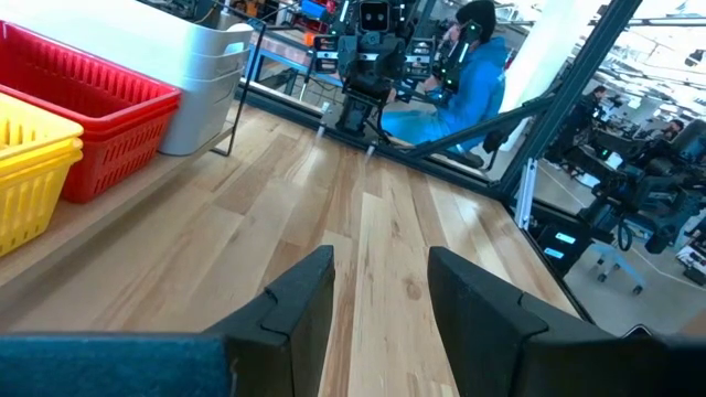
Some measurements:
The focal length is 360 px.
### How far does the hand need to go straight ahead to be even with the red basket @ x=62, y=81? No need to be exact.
10 in

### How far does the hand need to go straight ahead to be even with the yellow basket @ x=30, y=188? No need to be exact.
3 in

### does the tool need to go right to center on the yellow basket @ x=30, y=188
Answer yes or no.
no

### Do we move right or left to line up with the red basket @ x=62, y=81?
left

